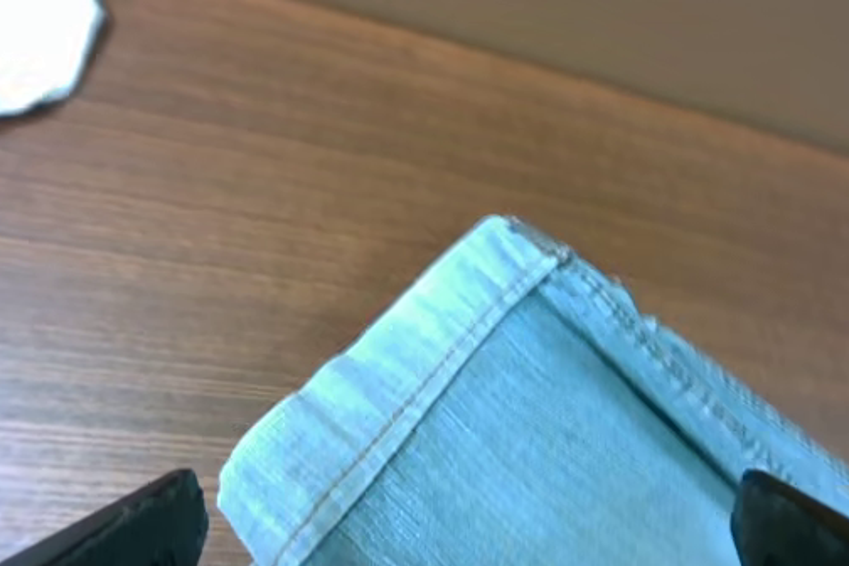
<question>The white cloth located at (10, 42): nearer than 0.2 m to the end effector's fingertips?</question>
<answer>no</answer>
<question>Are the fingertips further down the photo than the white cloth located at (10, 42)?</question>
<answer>yes</answer>
